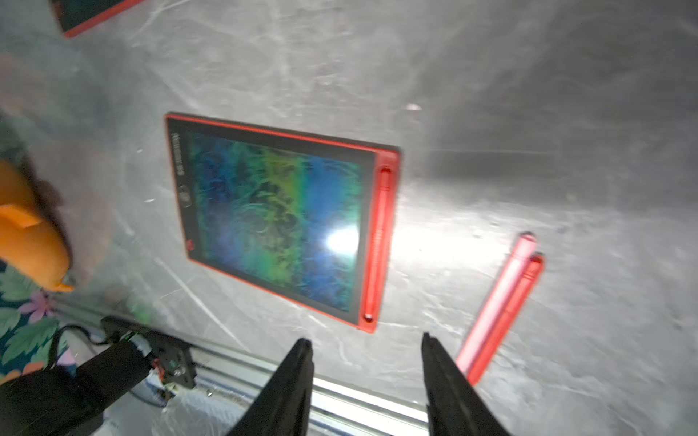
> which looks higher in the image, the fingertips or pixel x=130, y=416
the fingertips
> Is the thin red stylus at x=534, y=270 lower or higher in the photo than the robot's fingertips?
higher
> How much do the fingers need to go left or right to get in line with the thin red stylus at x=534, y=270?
right 11.2cm
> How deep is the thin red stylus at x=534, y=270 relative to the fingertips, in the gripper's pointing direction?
6.0cm
